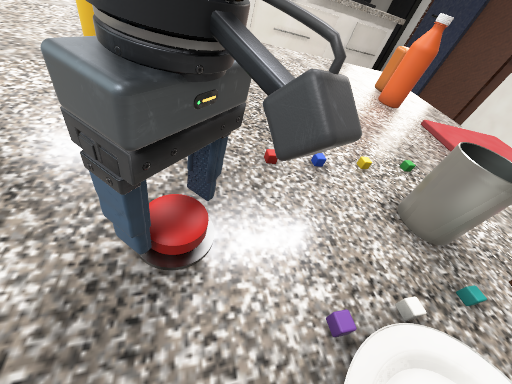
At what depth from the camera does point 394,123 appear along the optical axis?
0.593 meters

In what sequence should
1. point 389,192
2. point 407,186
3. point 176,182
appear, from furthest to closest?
1. point 407,186
2. point 389,192
3. point 176,182

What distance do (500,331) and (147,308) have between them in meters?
0.341

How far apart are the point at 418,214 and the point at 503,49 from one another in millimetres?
3390

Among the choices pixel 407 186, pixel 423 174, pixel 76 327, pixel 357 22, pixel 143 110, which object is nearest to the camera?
pixel 143 110

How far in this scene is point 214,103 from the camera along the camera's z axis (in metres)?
0.132

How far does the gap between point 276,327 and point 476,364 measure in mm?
166

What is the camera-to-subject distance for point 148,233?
16.9 cm

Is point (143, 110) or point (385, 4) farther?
point (385, 4)

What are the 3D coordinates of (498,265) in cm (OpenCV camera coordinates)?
(32.1, 9.7, 30.9)

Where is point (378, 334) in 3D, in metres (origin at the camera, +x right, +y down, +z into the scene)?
(0.097, 0.113, 0.185)

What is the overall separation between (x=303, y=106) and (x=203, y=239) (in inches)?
6.91

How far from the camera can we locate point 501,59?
2355mm

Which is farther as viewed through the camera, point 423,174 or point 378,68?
point 378,68

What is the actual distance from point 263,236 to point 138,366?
142 millimetres

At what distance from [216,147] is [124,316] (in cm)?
14.0

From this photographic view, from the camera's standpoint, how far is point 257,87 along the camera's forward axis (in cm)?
52.7

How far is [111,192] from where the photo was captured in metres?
0.131

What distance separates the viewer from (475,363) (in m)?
0.190

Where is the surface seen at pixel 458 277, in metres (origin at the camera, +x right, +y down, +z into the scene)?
(0.239, 0.101, 0.276)

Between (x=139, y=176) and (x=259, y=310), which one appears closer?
(x=139, y=176)

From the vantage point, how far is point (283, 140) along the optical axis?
80mm

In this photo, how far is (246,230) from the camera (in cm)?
24.5
